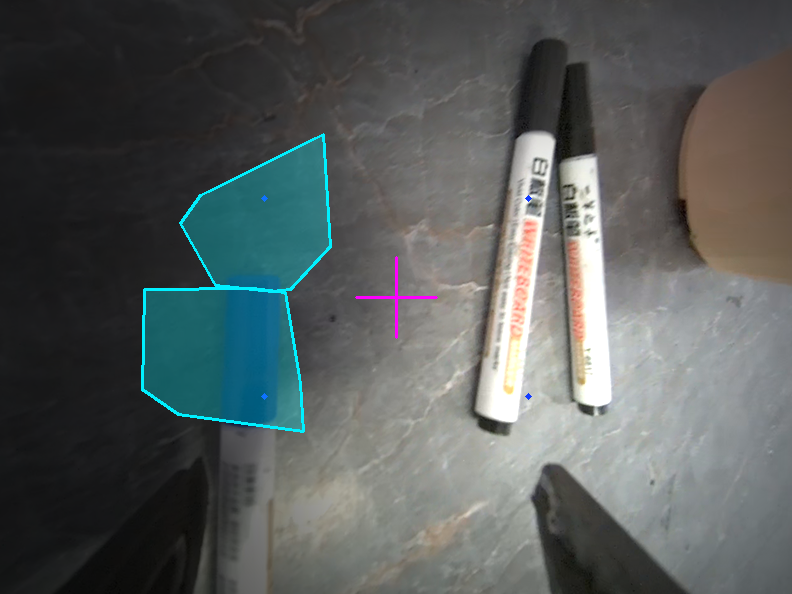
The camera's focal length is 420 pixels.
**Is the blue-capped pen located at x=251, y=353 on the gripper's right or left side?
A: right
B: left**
B

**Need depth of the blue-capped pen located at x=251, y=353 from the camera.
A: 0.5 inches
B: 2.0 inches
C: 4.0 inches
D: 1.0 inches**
C

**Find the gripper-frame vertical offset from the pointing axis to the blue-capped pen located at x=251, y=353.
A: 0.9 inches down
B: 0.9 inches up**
B

